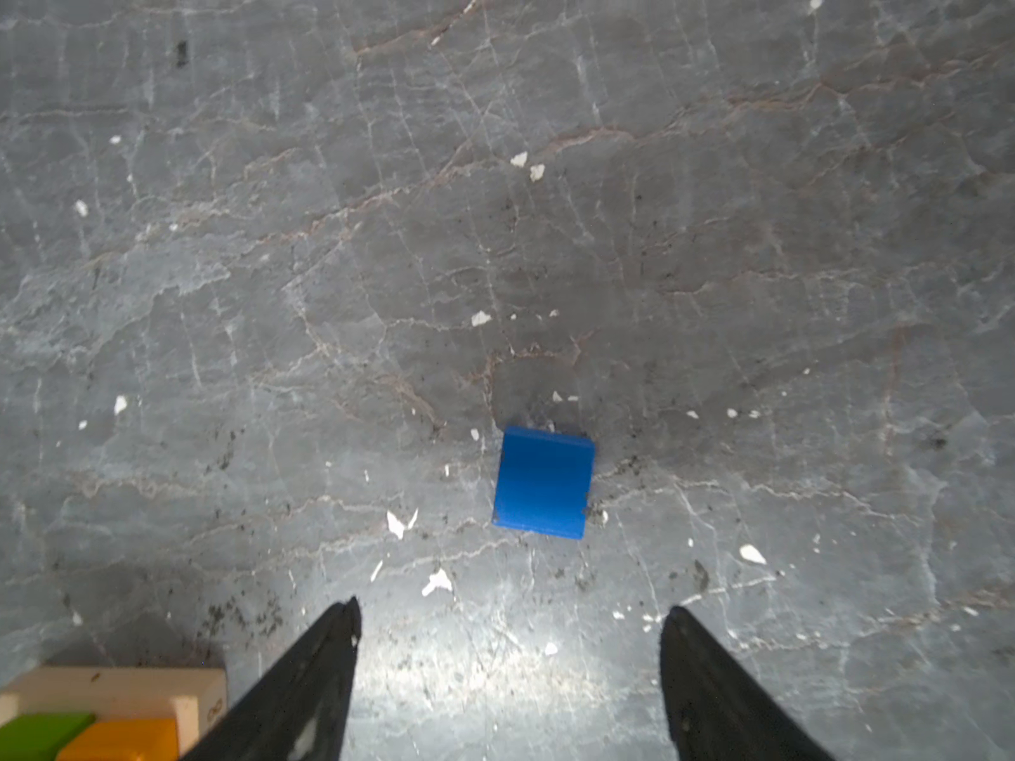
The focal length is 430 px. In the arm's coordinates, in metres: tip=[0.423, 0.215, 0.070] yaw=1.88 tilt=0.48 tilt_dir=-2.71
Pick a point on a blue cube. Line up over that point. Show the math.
Blue cube: at (545, 468)
Going straight down, the gripper lands at: (514, 534)
Offset right in the image ≈ 0.011 m
Offset up in the image ≈ 0.025 m
Image right, in the arm's axes = (cos(yaw), sin(yaw)) = (cos(1.88), sin(1.88)) = (-0.304, 0.953)
Image up, in the arm's axes = (-sin(yaw), cos(yaw)) = (-0.953, -0.304)
Move = offset right × image right + offset up × image up = 0.011 × (-0.304, 0.953) + 0.025 × (-0.953, -0.304) = (-0.027, 0.003) m
Goal = tip + move = (0.423, 0.215) + (-0.027, 0.003) = (0.396, 0.218) m
Distance to move = √((-0.027)² + 0.003²) = 0.027 m
Lined up to begin with (within 0.02 m)? 0.027 ≥ 0.02, so no
